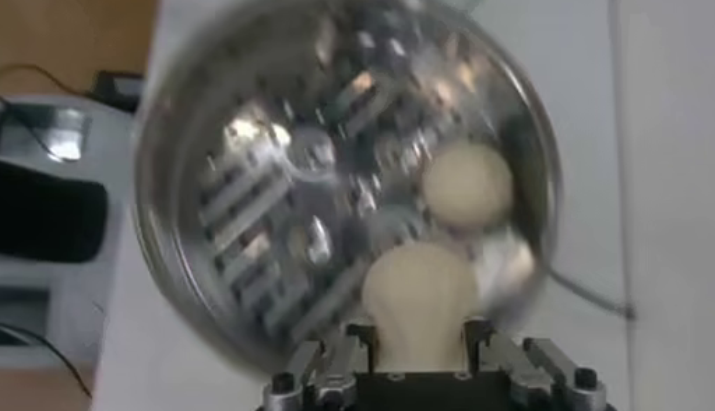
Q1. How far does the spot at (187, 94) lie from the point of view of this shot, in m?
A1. ~0.356 metres

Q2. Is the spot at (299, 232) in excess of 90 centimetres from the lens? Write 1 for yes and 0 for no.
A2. 0

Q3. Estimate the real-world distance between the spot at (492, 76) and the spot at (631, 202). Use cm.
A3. ~32.7 centimetres

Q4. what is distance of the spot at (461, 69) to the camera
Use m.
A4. ~0.380 metres

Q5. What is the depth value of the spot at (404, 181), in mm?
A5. ~390 millimetres

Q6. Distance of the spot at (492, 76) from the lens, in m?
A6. ~0.365 metres

